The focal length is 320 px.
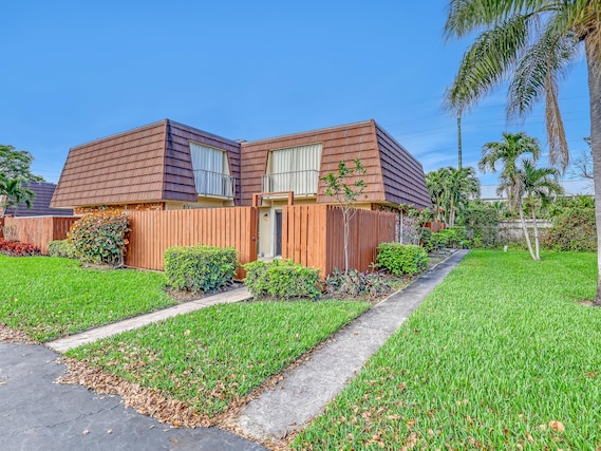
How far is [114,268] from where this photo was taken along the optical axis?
385 inches

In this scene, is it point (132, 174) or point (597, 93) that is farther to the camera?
point (132, 174)

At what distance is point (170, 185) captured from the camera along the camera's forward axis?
39.2 feet

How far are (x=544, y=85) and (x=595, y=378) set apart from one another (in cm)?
602

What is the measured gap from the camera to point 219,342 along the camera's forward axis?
394 centimetres

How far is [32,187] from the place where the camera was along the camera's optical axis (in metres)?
28.0

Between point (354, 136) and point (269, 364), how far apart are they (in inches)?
414

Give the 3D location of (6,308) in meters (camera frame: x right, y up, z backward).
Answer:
(-4.97, -1.41, -5.37)

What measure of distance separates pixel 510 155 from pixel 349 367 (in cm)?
1360

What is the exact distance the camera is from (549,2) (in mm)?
6188

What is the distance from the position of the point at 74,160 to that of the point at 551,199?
22.8m

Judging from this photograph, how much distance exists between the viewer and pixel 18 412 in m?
2.64

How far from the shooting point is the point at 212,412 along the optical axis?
2.61m

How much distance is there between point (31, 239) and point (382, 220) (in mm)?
14824

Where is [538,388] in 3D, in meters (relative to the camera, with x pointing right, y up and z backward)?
(2.13, -1.46, -2.90)

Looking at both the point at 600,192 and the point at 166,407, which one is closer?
the point at 166,407

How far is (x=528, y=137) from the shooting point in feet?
43.4

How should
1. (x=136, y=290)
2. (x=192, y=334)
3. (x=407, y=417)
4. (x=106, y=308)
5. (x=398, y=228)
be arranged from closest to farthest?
(x=407, y=417) < (x=192, y=334) < (x=106, y=308) < (x=136, y=290) < (x=398, y=228)

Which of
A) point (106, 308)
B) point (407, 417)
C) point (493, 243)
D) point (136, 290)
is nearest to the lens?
point (407, 417)

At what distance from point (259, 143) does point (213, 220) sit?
7.30 m

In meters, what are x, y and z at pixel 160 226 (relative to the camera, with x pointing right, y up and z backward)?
(-4.29, -0.03, -9.73)

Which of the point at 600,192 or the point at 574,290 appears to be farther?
the point at 574,290

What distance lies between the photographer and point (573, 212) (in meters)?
17.5
